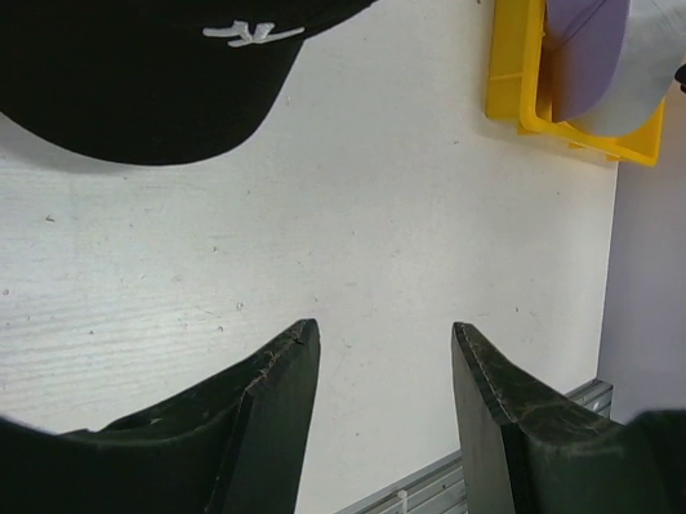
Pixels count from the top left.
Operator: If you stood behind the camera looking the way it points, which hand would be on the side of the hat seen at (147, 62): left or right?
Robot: left
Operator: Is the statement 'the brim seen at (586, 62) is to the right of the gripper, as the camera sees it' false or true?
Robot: true
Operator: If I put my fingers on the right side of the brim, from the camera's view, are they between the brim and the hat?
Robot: no
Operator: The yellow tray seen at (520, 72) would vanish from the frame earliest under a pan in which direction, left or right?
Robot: left
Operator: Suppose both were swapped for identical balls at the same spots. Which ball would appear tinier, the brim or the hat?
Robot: the brim
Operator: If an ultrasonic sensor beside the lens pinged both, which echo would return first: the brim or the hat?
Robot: the hat
